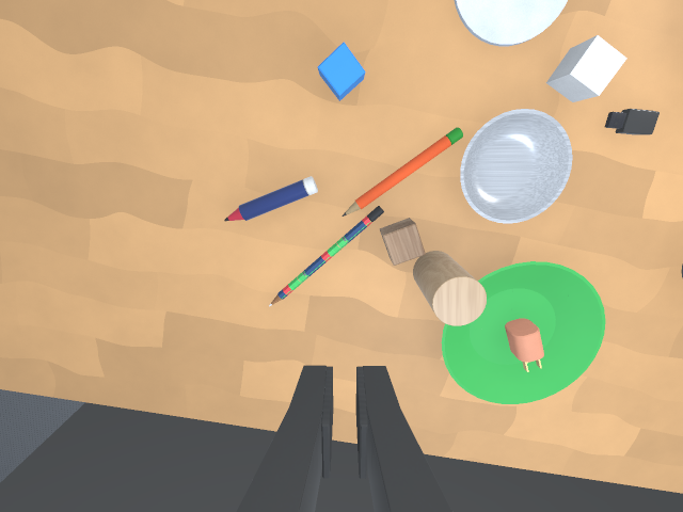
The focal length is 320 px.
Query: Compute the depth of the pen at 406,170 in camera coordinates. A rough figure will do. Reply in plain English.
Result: The pen at 406,170 sits 0.28 metres from the camera.
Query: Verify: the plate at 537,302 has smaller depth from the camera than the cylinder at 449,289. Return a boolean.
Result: false
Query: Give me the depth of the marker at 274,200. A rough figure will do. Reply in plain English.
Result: The distance from the camera to the marker at 274,200 is 0.28 metres.
